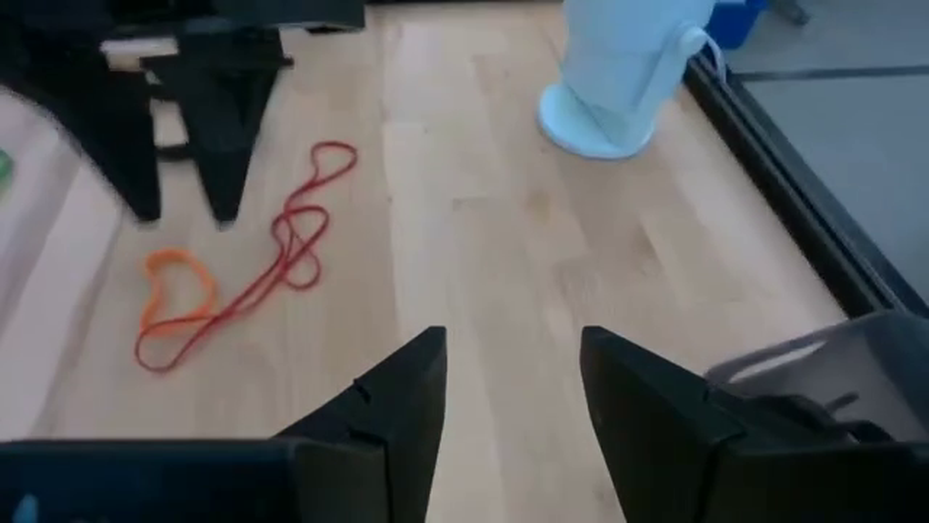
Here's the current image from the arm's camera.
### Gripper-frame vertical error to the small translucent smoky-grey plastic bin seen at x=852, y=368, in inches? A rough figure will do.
Down 3in

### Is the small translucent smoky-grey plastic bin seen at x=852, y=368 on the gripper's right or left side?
Right

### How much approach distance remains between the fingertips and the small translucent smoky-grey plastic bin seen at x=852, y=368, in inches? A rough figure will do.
5in

